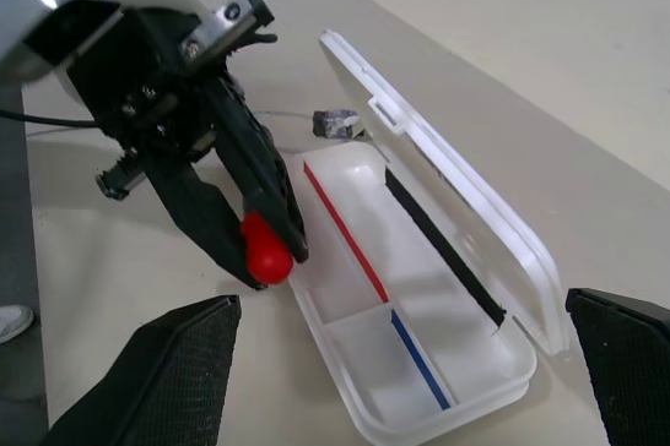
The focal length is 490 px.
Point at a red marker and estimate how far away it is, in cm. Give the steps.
Position in the image: (270, 261)
Endpoints: (247, 262), (278, 237)
Size in pixels = √((278 - 247)² + (262 - 237)²) = 40 px
Actual size ≈ 1.5 cm
Distance = focal length · actual size / size in pixels = 490 · 1.5 / 40 = 18.4 cm
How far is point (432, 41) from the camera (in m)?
0.47
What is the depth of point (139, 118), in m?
0.18
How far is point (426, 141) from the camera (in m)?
0.17
